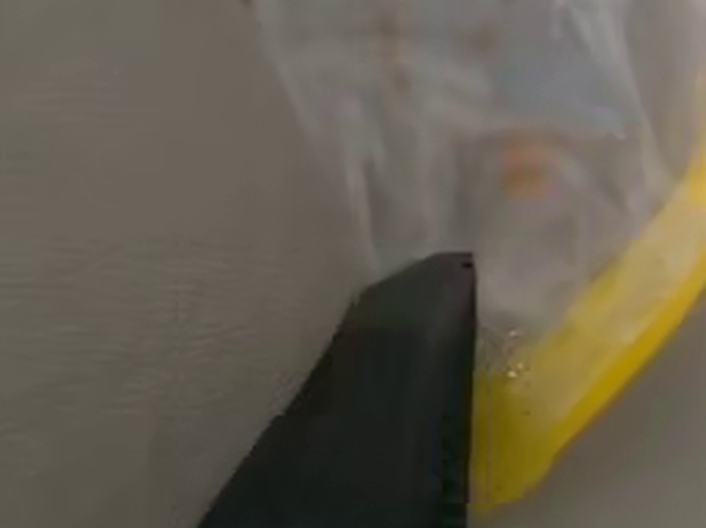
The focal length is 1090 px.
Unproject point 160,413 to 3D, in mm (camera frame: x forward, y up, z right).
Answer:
(84, -11, -14)

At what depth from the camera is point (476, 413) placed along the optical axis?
0.103 metres

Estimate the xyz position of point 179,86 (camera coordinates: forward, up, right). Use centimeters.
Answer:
(9.0, 1.4, -1.4)

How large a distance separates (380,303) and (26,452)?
1.20 inches

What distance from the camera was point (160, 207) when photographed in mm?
87

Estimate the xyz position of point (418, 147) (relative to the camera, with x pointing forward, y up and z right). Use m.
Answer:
(0.105, 0.011, 0.007)

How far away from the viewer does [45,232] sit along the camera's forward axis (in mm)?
81

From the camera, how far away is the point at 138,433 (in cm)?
8.2

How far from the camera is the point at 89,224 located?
83 millimetres

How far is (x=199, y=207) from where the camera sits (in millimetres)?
89

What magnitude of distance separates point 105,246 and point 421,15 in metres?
0.041

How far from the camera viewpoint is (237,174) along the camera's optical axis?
0.092 metres

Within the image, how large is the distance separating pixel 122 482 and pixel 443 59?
51 mm

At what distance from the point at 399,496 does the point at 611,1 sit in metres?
0.070

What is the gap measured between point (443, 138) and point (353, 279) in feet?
0.060

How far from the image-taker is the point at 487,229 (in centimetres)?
10.7

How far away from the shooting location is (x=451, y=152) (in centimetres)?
10.6
